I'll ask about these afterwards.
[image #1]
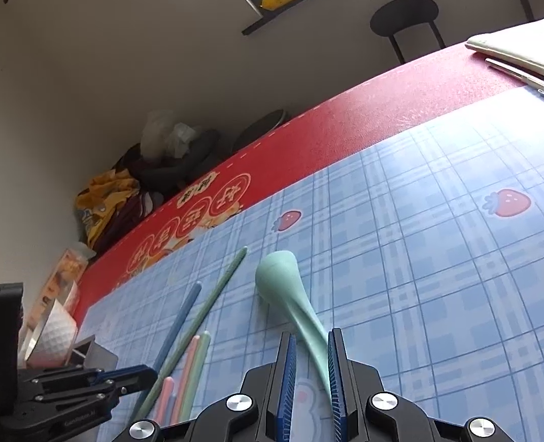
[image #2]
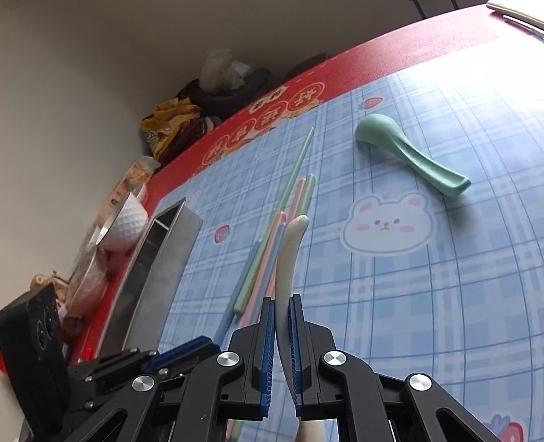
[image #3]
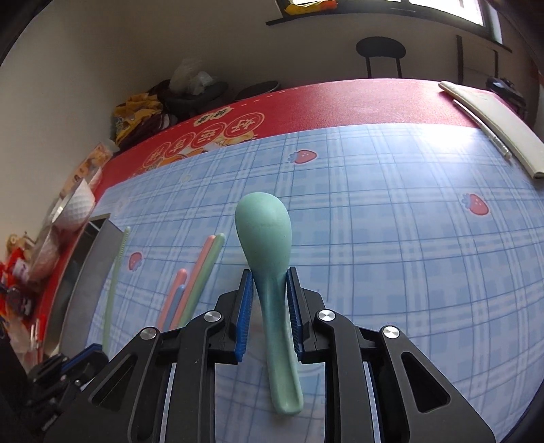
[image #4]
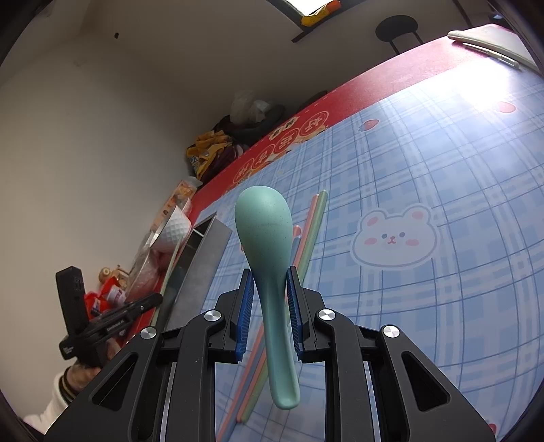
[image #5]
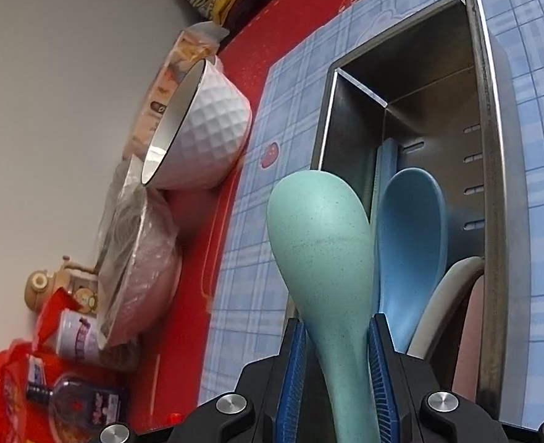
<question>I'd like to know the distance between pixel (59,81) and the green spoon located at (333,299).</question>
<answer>30.8 inches</answer>
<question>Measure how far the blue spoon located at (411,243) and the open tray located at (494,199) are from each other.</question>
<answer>2.2 inches</answer>
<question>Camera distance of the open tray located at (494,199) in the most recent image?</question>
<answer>3.6 inches</answer>
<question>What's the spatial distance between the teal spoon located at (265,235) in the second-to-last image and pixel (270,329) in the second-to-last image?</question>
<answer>2.2 inches</answer>
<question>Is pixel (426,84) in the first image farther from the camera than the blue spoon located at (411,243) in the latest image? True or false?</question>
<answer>true</answer>
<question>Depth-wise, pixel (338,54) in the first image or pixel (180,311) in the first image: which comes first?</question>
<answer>pixel (180,311) in the first image</answer>
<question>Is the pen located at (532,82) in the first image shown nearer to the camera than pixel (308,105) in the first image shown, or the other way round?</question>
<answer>the pen located at (532,82) in the first image shown</answer>
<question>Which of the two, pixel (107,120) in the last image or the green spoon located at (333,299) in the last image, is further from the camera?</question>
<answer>pixel (107,120) in the last image</answer>
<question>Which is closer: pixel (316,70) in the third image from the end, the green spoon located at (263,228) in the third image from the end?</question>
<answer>the green spoon located at (263,228) in the third image from the end</answer>
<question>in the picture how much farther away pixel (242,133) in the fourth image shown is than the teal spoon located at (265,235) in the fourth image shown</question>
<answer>34.1 inches</answer>
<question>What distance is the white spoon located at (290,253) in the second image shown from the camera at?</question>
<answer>4.8 inches</answer>
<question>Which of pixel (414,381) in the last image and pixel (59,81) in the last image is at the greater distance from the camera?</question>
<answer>pixel (59,81) in the last image</answer>
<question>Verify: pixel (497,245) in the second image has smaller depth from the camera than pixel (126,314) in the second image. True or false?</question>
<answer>true</answer>
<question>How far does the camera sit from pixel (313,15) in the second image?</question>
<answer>35.5 inches</answer>
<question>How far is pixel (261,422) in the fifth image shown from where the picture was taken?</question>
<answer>2.9 inches</answer>
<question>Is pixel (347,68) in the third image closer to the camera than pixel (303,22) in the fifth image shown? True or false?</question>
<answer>false</answer>
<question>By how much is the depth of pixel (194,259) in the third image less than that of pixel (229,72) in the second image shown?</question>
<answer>32.1 inches</answer>
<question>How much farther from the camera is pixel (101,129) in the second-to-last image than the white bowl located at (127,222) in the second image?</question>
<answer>9.0 inches</answer>
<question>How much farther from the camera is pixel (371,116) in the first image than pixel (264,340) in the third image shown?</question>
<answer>8.3 inches</answer>
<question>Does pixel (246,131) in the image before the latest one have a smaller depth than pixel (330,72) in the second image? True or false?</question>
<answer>false</answer>
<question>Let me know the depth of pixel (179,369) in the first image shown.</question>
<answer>9.0 inches</answer>
